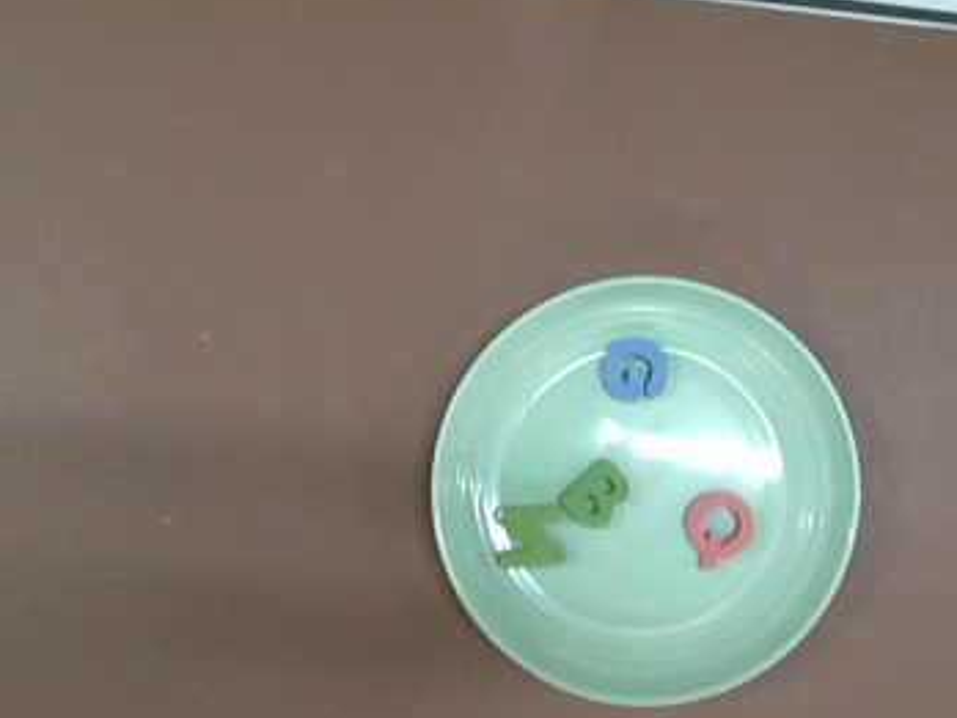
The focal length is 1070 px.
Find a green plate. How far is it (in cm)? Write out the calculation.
Position in the image: (650, 502)
Opposite edges: (433, 492), (859, 492)
Span in pixels = 859 - 433 = 426 px
Actual span ~ 19.7 cm
Depth = focal length * actual span / span in pixels = 1070 * 19.7 / 426 = 49.5 cm
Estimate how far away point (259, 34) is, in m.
0.517
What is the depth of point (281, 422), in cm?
52.0
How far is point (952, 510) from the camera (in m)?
0.512
